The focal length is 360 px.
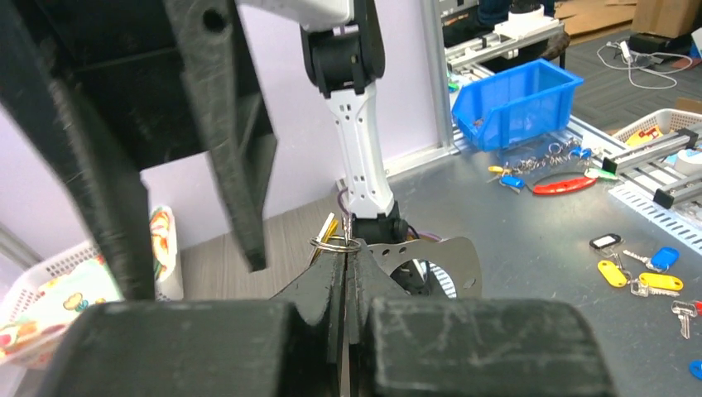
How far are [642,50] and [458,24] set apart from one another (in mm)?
1998

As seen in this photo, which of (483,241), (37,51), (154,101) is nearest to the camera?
(37,51)

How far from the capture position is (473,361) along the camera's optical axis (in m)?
0.03

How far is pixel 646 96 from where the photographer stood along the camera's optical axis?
219.5 cm

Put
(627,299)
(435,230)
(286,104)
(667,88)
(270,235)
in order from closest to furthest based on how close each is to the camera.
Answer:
(627,299), (435,230), (286,104), (270,235), (667,88)

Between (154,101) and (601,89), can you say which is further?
(601,89)

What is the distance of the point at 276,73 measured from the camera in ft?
2.36

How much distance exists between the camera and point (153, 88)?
0.14m

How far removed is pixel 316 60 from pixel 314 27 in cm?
3.9

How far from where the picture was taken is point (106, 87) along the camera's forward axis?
5.18 inches

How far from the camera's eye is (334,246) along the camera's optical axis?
0.13 metres

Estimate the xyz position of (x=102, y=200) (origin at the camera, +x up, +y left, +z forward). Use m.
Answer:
(0.000, 0.074, 0.105)

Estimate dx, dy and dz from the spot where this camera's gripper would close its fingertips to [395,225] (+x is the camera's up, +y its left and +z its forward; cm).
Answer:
(-1.9, -7.0, 39.7)

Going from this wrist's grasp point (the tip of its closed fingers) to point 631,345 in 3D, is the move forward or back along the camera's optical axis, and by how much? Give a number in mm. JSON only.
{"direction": "forward", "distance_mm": 306}

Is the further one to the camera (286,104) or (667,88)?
(667,88)

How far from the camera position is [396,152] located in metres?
0.90

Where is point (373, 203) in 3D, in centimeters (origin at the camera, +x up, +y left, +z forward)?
(-0.4, -3.4, 52.9)

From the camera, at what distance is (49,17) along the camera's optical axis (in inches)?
4.47

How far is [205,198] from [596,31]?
3.62 meters

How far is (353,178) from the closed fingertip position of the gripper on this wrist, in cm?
37.6

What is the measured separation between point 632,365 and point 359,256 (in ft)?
1.67

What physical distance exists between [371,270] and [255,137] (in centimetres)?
8.9

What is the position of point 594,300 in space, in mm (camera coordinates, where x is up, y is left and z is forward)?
(-144, -353, 512)

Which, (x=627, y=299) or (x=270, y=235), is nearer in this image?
(x=627, y=299)

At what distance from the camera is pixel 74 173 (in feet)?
0.34

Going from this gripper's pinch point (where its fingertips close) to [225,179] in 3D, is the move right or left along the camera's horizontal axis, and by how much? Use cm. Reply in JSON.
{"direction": "left", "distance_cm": 3.7}

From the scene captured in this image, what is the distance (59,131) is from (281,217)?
76.9 cm
